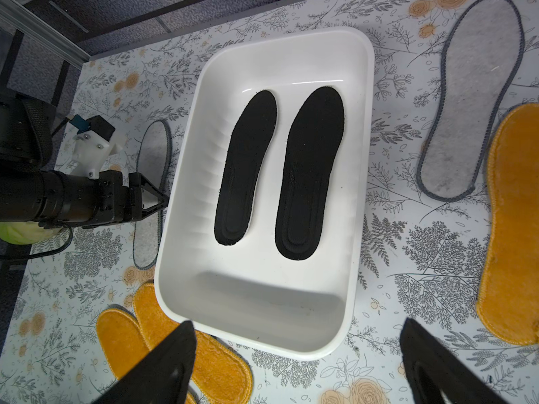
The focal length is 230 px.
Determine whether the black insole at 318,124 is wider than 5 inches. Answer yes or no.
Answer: no
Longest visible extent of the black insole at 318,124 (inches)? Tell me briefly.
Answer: 9.3 inches or so.
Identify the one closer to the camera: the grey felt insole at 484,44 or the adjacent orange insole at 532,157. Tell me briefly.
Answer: The adjacent orange insole is the nearer one.
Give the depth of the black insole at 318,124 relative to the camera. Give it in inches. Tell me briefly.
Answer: It's about 12.8 inches away.
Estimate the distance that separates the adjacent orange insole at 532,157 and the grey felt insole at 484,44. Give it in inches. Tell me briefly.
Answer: About 5.8 inches apart.
